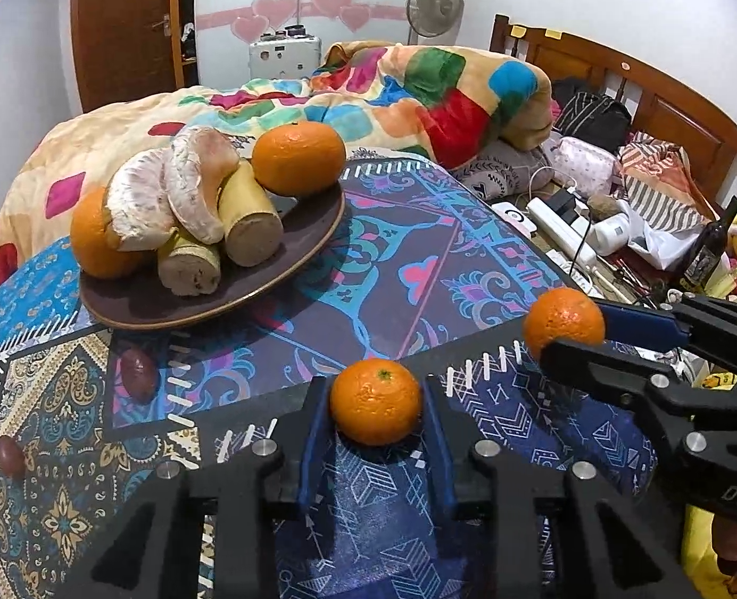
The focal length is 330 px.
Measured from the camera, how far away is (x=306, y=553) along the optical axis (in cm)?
8.4

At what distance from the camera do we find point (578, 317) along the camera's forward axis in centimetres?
10.9

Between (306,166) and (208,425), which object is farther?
(306,166)

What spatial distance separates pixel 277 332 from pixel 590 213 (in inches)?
31.96

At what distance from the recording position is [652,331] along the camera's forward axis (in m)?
0.102

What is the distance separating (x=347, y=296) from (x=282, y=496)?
120 mm

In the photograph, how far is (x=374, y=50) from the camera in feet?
2.273

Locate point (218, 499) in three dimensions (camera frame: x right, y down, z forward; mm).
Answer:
(-36, 47, 60)

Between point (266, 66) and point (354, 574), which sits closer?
point (354, 574)

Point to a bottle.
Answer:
[709,253]

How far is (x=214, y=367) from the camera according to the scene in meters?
0.138

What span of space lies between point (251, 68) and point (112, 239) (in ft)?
5.531

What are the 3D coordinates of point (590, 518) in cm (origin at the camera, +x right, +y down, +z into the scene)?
(4.7, 4.7, 4.6)

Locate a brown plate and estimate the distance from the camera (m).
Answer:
(297, 264), 0.154 m

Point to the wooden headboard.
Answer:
(643,83)

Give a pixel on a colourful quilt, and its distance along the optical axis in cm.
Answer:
(430,93), 58.7 cm

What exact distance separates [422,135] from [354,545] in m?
0.575

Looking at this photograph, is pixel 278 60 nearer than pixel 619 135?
No

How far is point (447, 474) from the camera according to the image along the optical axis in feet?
0.233

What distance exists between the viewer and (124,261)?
0.506 feet

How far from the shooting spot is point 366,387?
0.346 ft

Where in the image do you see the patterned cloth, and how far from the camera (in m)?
(419, 258), 0.198 m
